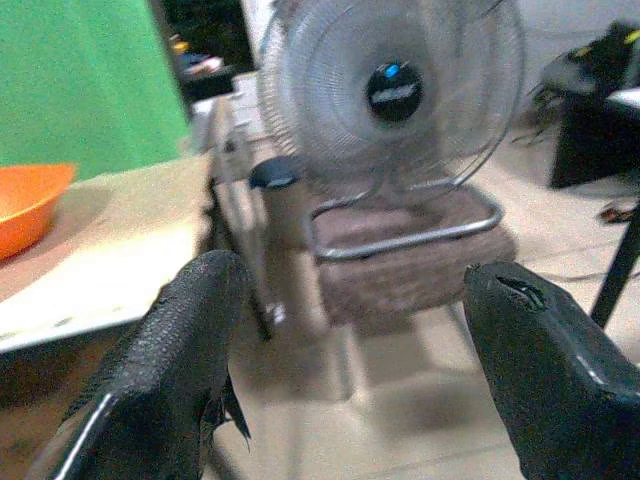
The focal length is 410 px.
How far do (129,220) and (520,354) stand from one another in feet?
1.510

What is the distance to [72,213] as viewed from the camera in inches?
19.86

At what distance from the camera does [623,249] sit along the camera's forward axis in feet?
2.113

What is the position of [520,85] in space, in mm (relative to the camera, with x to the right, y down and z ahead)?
(332, -266, 686)

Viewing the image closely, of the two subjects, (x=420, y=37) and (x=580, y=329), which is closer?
(x=580, y=329)

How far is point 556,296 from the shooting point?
75 mm

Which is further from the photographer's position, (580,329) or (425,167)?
(425,167)

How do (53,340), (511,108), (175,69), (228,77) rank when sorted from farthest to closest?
(228,77) > (511,108) > (175,69) > (53,340)

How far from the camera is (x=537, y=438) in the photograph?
0.071m

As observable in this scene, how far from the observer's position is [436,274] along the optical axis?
76.4 centimetres

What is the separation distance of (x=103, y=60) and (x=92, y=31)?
0.034m

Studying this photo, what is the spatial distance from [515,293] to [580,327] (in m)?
0.014

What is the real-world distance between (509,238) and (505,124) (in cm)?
20.8

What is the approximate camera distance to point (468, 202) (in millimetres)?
852

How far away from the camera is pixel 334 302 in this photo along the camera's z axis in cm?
77.2

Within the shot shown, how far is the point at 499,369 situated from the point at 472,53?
68.7 cm

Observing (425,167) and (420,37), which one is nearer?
(420,37)

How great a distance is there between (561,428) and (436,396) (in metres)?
0.938

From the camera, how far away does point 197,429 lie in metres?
0.068

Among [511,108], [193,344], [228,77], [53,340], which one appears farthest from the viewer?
[228,77]

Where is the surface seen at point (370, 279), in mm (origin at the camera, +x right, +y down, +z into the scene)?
(84, 70, 755)

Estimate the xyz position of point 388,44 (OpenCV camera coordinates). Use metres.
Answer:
(0.099, -0.310, 0.633)

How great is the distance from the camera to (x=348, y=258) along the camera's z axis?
774mm
